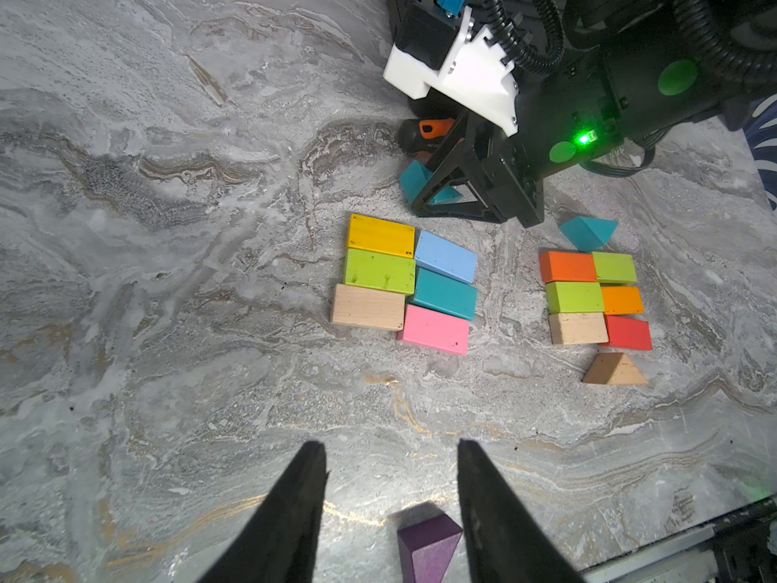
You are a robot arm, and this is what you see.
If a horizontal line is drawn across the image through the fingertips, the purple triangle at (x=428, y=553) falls below it.
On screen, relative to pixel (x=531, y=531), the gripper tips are higher.
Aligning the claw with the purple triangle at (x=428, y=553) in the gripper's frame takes 2.5cm right and 17.5cm down.
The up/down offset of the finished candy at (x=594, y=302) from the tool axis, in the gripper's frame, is 8.9cm down.
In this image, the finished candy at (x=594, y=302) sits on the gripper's right.
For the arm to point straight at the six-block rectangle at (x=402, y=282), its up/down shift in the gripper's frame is 4.4cm down.
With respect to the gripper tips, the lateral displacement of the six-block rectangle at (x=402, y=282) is 0.9cm right.
